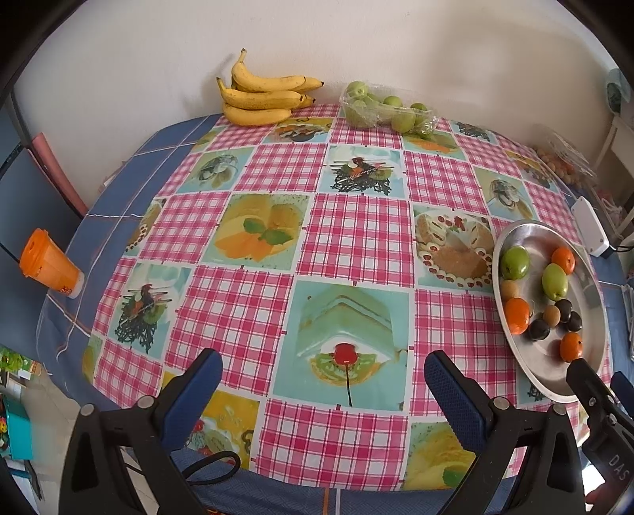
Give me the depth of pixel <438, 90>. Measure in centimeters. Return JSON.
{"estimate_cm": 36.8}

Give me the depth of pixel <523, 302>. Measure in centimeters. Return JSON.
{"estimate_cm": 18.2}

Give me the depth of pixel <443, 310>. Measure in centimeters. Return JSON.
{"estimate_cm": 22.0}

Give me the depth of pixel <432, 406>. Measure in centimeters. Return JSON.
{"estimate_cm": 17.7}

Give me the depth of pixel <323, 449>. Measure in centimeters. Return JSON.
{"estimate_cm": 16.6}

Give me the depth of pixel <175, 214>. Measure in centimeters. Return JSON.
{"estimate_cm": 31.5}

